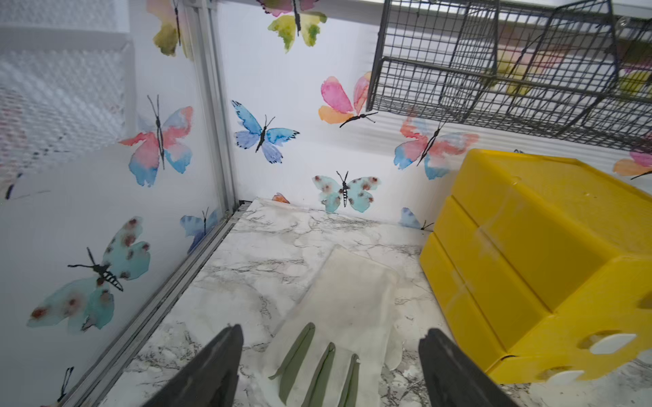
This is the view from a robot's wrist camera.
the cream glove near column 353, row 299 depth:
14 inches
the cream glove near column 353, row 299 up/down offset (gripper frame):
Down 8 inches
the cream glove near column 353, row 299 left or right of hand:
Right
